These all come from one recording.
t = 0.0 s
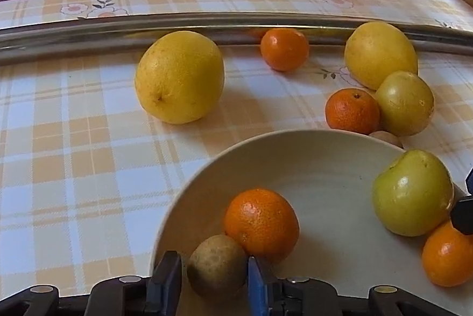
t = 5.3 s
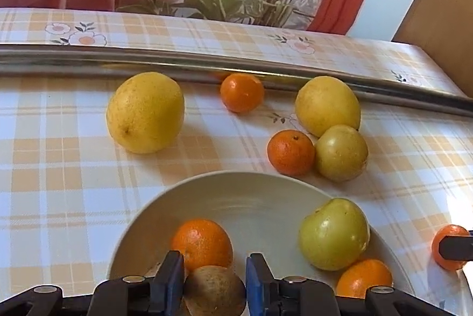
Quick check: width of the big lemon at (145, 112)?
5.5 cm.
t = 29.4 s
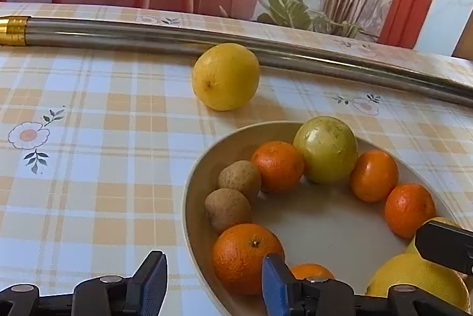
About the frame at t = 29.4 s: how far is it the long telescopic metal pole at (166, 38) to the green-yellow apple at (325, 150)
20.0 cm.
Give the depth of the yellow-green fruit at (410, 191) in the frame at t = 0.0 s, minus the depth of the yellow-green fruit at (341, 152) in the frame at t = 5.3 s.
-11.8 cm.
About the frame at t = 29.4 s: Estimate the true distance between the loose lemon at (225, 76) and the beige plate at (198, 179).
10.5 cm.
